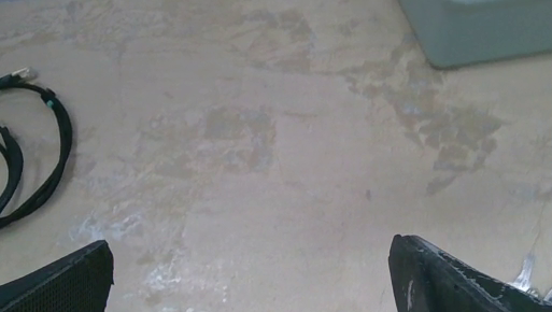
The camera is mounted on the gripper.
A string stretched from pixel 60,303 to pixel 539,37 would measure five hundred millimetres.
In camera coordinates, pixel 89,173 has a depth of four hundred fifty-eight millimetres.
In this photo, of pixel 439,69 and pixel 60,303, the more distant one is pixel 439,69.
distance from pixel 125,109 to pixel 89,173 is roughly eighty-two millimetres
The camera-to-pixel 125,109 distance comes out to four hundred ninety-eight millimetres.
